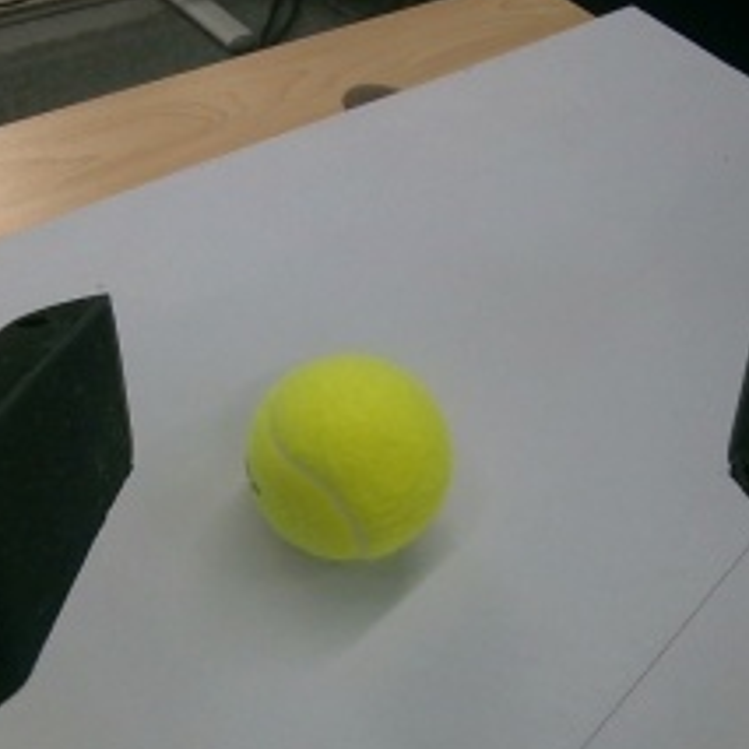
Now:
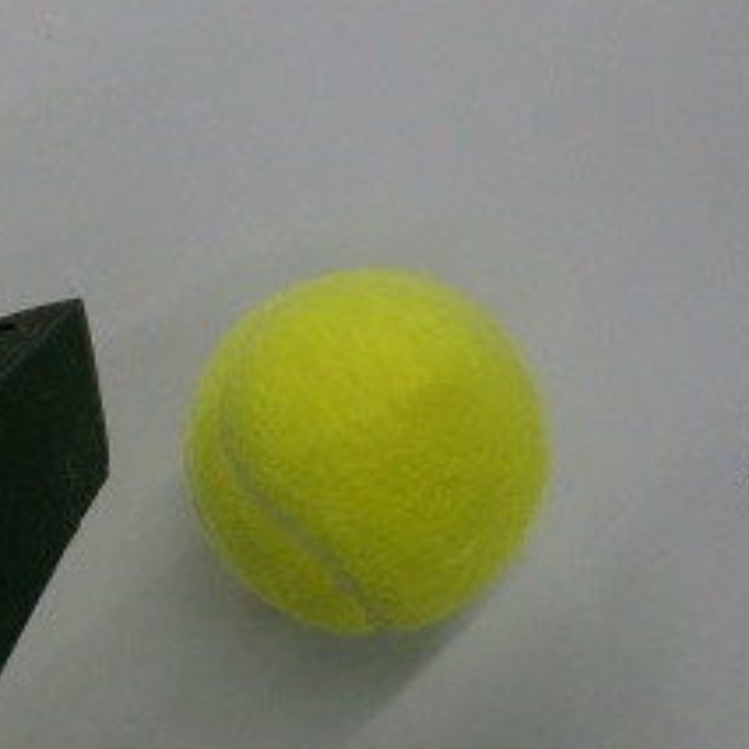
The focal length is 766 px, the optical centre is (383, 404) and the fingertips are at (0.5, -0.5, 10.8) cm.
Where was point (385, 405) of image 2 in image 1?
[360, 407]
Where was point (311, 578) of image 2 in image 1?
[319, 503]
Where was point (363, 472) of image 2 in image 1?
[350, 440]
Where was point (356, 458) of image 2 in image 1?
[346, 432]
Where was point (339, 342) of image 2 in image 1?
[333, 379]
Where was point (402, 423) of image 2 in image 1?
[370, 416]
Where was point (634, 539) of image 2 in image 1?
[530, 532]
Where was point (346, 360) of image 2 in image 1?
[338, 387]
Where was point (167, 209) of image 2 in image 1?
[208, 353]
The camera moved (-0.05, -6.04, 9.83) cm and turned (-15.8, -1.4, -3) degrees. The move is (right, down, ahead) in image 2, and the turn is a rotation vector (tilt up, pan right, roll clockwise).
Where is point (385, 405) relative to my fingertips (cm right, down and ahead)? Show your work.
Match in image 1: (360, 407)
Lens distortion: small
With the camera's turn undone = (360, 407) rotated by (15.8, 1.4, 3) degrees = (384, 190)
Shift in y = 190 - 405 = -215 px
Pixels from centre = 190 - 404 = -214 px
Depth = (focal length * move down - pixels from centre * move ahead) / shift = (766 * (-6.04) - (-214) * 9.83) / (-215) = (-4626.64 - (-2103.62)) / (-215) = -2523.02 / (-215) = 11.7 cm
Right of the camera = (x - centre x) * depth / focal length = (385 - 383) * 11.7 / 766 = 0.0 cm
Down from the camera = (y - centre y) * depth / focal length = (405 - 404) * 11.7 / 766 = 0.0 cm
Offset = (right, down, depth) - fingertips = (0.0, 0.0, 11.7) - (0.5, -0.5, 10.8) = (-0.5, 0.5, 0.9) cm
If I closed now, would that point be between the fingertips? maybe
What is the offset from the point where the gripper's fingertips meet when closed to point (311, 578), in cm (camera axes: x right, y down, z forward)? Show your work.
Match in image 1: (319, 503)
Lens distortion: small
With the camera's turn undone = (319, 503) rotated by (15.8, 1.4, 3) degrees = (338, 287)
Shift in y = 287 - 578 = -291 px
Pixels from centre = 287 - 404 = -117 px
Depth = (focal length * move down - pixels from centre * move ahead) / shift = (766 * (-6.04) - (-117) * 9.83) / (-291) = (-4626.64 - (-1150.11)) / (-291) = -3476.53 / (-291) = 11.9 cm
Right of the camera = (x - centre x) * depth / focal length = (311 - 383) * 11.9 / 766 = -1.1 cm
Down from the camera = (y - centre y) * depth / focal length = (578 - 404) * 11.9 / 766 = 2.7 cm
Offset = (right, down, depth) - fingertips = (-1.1, 2.7, 11.9) - (0.5, -0.5, 10.8) = (-1.6, 3.2, 1.1) cm
If I closed now, would that point be between the fingertips? no
